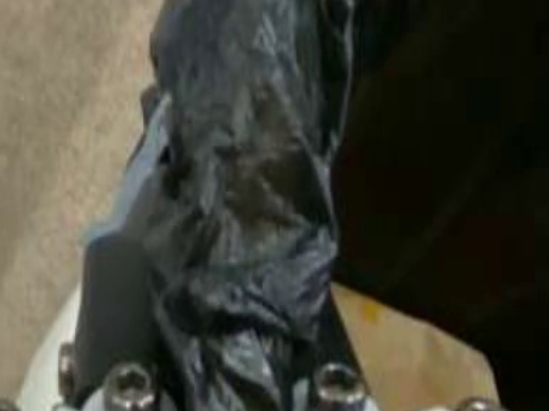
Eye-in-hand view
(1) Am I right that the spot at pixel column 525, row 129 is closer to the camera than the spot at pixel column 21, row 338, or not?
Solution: Yep.
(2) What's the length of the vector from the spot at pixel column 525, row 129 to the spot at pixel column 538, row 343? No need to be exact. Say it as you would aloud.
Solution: Six centimetres.
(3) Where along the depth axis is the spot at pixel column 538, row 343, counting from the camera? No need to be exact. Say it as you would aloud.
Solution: Twenty-six centimetres.
